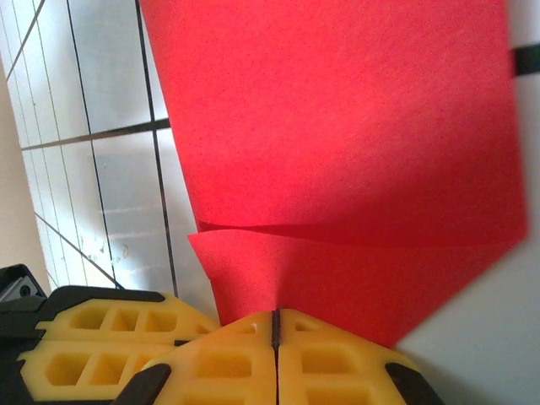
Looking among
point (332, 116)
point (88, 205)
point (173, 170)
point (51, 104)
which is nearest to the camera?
point (332, 116)

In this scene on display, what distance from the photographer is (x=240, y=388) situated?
5.7 cm

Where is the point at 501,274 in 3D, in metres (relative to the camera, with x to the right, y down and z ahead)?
(0.037, 0.011, 0.053)

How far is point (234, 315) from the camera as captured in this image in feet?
0.372

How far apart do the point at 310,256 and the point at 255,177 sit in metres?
0.027

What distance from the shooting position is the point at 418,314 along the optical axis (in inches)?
2.51

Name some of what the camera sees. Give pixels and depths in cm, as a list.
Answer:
- layered sheet [354, 143]: 6.7 cm

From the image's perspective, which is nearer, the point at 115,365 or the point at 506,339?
the point at 506,339

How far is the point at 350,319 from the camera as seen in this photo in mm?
76

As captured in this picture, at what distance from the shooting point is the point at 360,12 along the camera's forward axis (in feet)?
0.200

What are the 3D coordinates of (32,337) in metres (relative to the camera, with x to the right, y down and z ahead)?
(-0.073, 0.041, 0.102)

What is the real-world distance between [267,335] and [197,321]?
0.174 feet

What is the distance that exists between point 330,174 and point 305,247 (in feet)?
0.065

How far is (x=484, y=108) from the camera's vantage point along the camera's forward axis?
4.9 centimetres

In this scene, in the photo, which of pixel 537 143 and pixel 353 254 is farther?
pixel 353 254

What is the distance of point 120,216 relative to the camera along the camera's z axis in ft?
0.649

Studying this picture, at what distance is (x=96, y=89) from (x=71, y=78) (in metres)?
0.054

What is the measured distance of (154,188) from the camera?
0.151 meters
